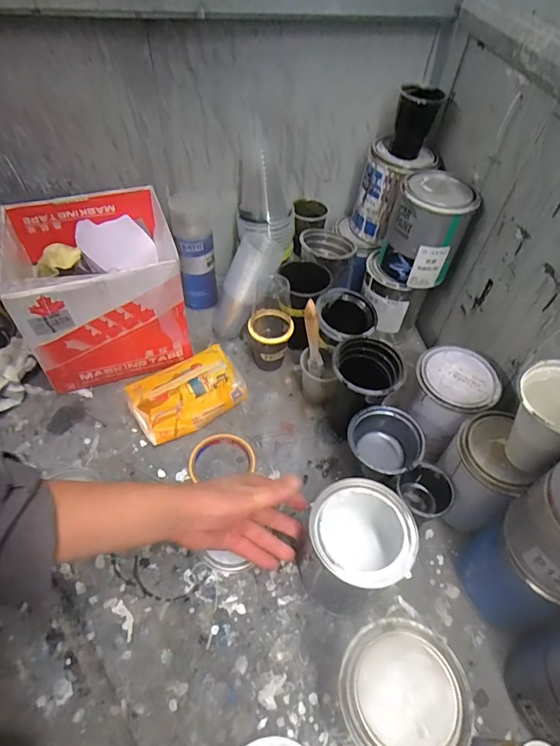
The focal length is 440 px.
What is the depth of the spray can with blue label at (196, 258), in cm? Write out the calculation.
Endpoints: (184, 192), (205, 309)
Real span: about 20.2 cm
Span in pixels = sqrt((205 - 184)^2 + (309 - 192)^2) = 119 px
Depth = focal length * real span / span in pixels = 440 * 20.2 / 119 = 74.7 cm
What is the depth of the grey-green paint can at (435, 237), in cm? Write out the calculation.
Endpoints: (450, 174), (397, 282)
Real span: about 17.7 cm
Span in pixels = sqrt((450 - 397)^2 + (282 - 174)^2) = 120 px
Depth = focal length * real span / span in pixels = 440 * 17.7 / 120 = 64.9 cm
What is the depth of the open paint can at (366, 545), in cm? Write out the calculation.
Endpoints: (352, 477), (352, 613)
Real span: about 15.4 cm
Span in pixels = 613 - 477 = 136 px
Depth = focal length * real span / span in pixels = 440 * 15.4 / 136 = 49.8 cm
